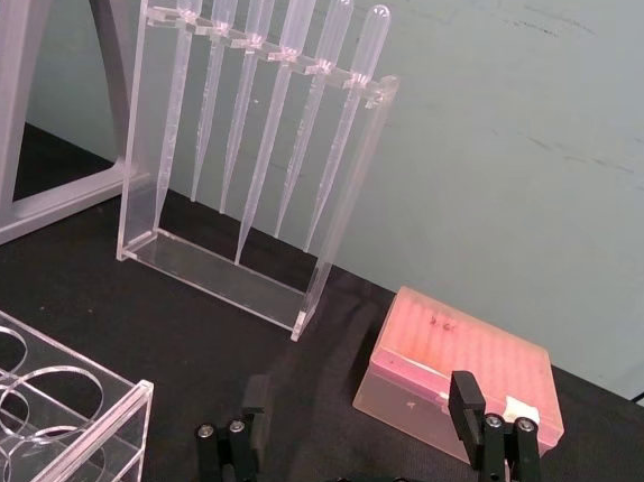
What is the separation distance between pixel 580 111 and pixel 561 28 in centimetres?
10.9

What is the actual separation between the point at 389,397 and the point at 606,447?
192 millimetres

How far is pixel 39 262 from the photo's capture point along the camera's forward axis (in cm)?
32.4

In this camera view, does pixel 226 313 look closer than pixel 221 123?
Yes

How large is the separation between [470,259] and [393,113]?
10.56 inches

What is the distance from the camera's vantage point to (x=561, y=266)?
0.679 meters

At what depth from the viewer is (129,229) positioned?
340 mm

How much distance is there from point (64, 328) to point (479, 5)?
0.588 m

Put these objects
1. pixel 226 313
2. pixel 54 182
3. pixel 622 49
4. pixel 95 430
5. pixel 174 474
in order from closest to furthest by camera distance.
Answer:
pixel 95 430 → pixel 174 474 → pixel 226 313 → pixel 54 182 → pixel 622 49

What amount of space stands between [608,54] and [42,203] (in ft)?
2.123

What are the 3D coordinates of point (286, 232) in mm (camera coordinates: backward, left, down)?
(-811, 64, -15)

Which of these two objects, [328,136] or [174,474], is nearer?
[174,474]

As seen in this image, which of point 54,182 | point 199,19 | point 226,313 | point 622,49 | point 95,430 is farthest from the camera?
point 622,49

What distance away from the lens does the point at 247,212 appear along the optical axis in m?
0.324

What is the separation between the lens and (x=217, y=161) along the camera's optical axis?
80.6 cm

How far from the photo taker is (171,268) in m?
0.352

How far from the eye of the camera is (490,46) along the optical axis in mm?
580

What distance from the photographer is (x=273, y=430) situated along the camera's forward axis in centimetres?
26.1

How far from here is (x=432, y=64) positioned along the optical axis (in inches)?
24.10

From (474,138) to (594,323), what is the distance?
0.364m

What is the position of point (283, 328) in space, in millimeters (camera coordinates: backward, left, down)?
(-336, 29, 67)

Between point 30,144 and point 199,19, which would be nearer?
point 199,19

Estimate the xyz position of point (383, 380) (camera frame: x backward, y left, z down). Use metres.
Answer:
(-0.276, -0.038, 0.088)
